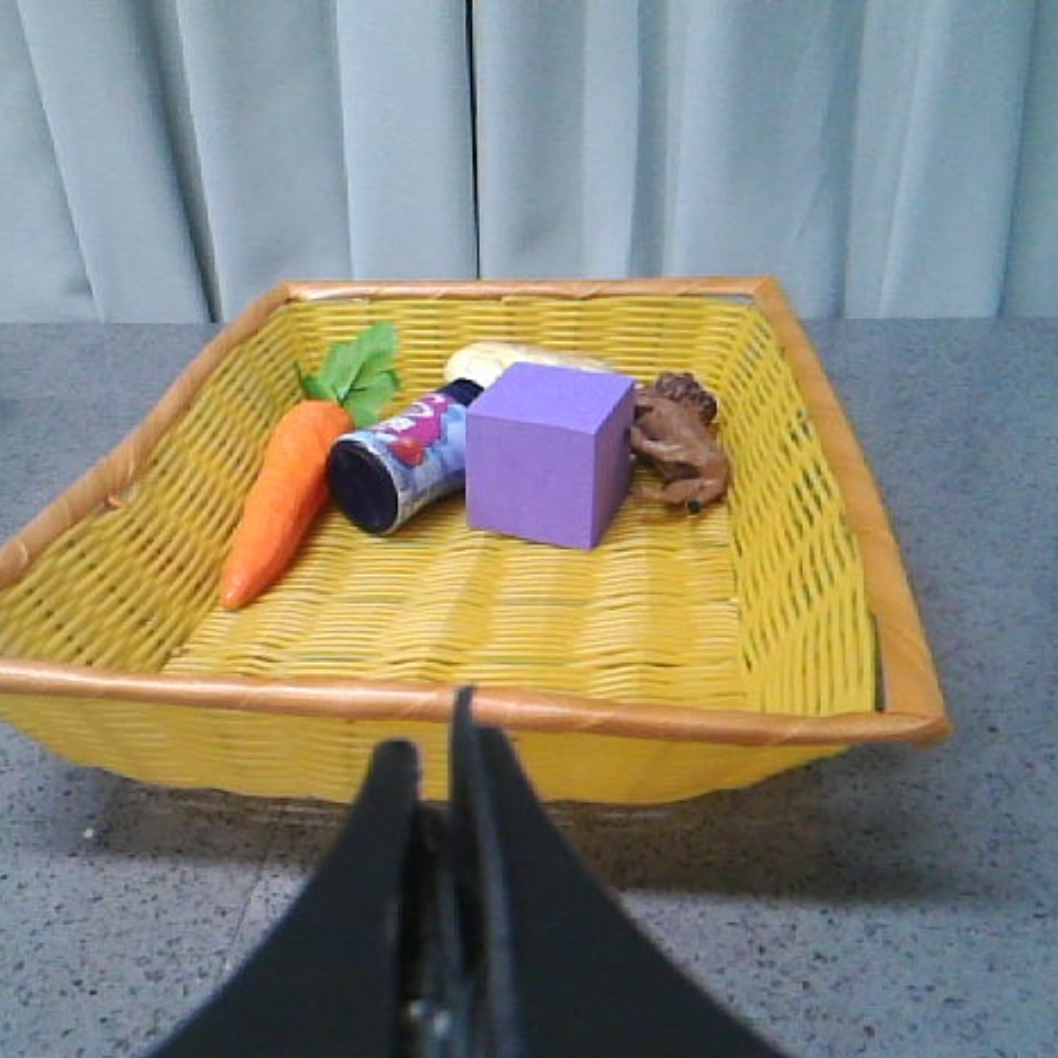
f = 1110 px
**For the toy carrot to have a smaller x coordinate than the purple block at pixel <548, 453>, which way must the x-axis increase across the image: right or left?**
right

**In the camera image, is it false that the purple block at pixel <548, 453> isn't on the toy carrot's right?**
yes

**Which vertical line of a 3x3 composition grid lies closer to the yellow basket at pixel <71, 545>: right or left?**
left

